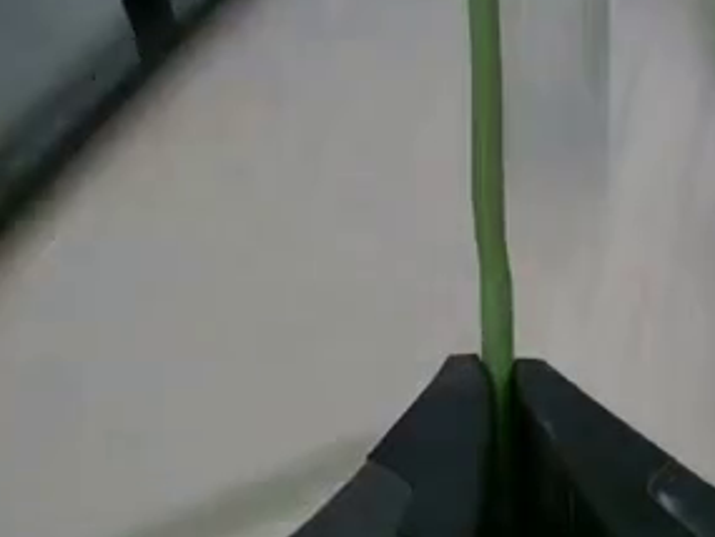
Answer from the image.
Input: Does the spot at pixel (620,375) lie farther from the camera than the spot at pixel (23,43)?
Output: no
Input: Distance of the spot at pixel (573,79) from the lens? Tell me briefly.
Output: 36.3 cm from the camera.
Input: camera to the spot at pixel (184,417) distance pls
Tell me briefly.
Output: About 31.0 cm.
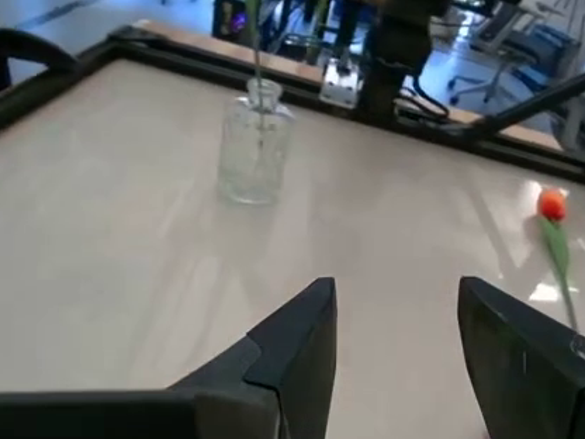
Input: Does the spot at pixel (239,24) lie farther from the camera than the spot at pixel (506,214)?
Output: yes
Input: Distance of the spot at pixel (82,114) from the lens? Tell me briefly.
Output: 51.5 cm from the camera.
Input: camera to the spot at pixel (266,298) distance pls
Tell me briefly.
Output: About 36.2 cm.
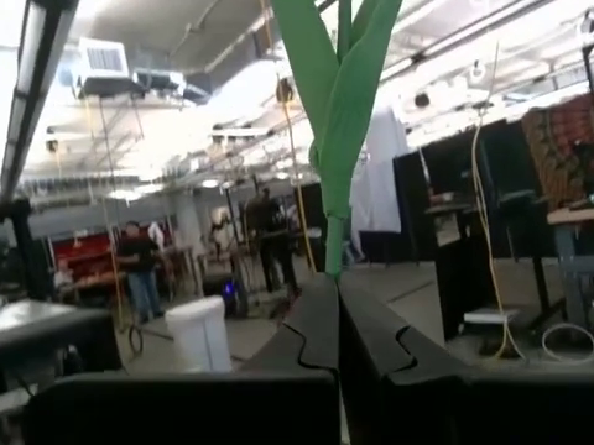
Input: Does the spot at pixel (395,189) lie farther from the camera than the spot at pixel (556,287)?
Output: yes
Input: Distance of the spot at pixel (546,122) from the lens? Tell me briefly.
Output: 298.5 cm from the camera.
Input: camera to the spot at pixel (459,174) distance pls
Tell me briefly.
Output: About 306.5 cm.
